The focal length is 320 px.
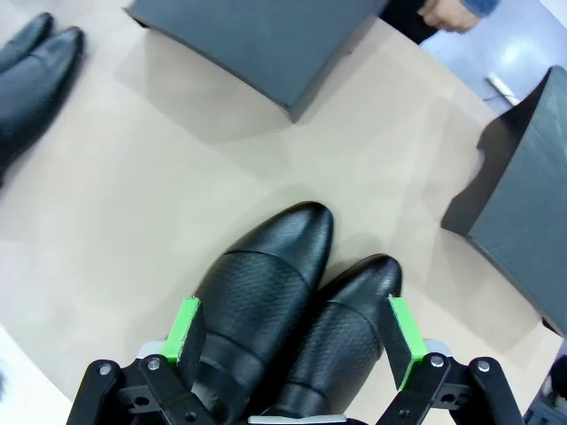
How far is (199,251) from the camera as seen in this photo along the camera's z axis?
0.290m

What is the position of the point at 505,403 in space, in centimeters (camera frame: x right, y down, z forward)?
(6.4, 5.4, 6.6)

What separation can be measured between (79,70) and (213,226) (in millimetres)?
260

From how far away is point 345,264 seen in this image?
301mm

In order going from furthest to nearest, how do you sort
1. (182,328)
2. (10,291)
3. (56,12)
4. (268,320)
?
(56,12) > (10,291) > (268,320) > (182,328)

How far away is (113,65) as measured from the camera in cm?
30.7

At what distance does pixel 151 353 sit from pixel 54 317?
26.3 cm

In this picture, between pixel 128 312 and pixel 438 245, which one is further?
pixel 438 245

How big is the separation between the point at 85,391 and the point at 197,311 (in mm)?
58

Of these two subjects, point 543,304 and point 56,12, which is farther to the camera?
point 56,12

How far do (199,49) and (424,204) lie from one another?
27.1 centimetres

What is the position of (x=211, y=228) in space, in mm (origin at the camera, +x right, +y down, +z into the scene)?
(-68, 9, 294)

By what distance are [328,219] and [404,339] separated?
0.580 feet

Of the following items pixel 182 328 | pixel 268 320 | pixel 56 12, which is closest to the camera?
pixel 182 328

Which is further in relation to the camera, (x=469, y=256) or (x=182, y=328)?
(x=469, y=256)

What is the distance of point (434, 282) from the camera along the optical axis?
12.05 inches

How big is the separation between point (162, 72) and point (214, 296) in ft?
0.808

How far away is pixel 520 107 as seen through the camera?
0.890 feet

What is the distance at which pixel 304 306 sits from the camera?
0.249 meters

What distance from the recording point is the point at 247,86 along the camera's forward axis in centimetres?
31.8

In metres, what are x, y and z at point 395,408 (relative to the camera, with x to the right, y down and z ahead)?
(0.031, 0.053, 0.074)

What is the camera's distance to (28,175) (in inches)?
11.05

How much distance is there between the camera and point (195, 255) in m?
0.290
